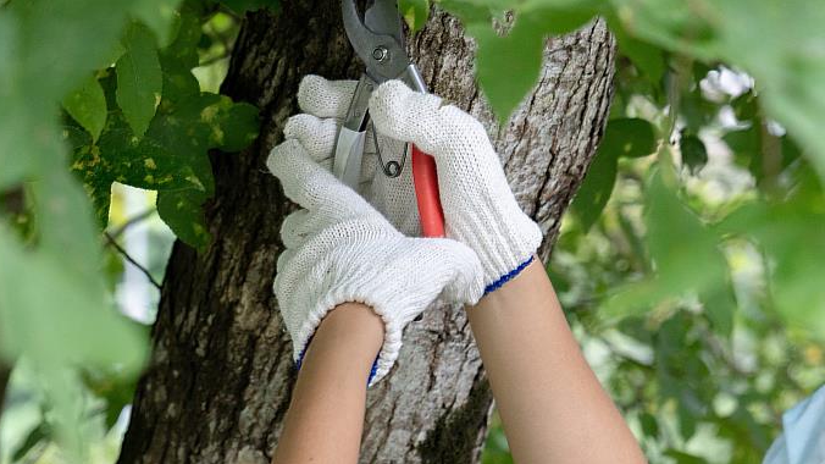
please estimate depth for the pruning shears
Answer in mm. A rough figure will do.
=> 978mm.
How broad is the white work glove located at (x=454, y=164) (mm)? A rough figure will do.
=> 86mm.
What is the depth value of the white work glove located at (x=454, y=164) (mm)? A rough figure will do.
=> 947mm.
